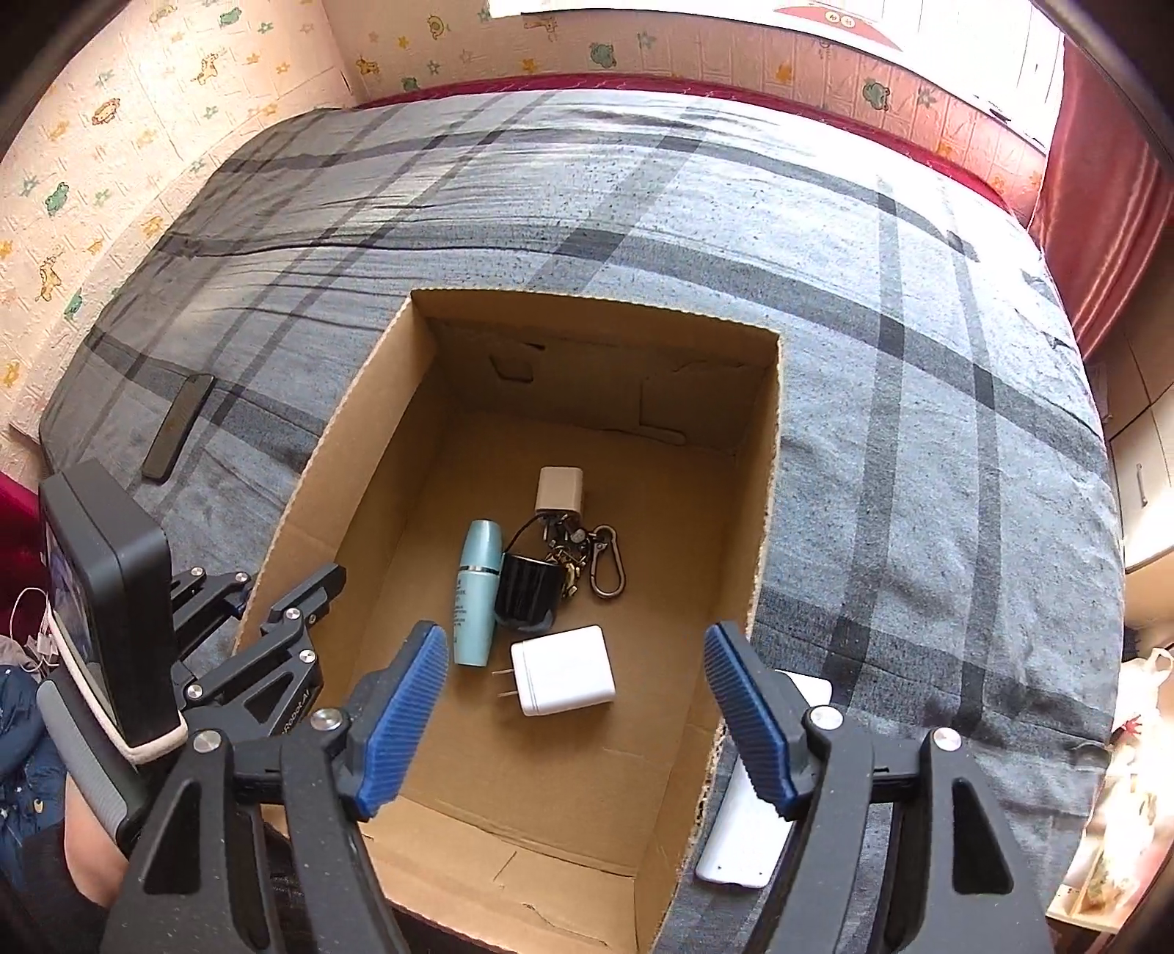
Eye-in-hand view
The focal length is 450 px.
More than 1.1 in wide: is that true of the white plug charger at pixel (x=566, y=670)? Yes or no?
Yes.
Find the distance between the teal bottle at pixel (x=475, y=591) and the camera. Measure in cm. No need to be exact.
~25 cm.
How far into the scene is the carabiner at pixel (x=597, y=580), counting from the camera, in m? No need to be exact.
~0.27 m.
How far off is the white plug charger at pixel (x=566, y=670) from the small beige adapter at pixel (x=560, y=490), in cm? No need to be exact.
~11 cm.
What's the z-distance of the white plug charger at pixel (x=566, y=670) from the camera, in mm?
~225 mm.
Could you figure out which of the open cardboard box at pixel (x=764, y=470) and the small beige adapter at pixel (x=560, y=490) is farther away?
The small beige adapter.
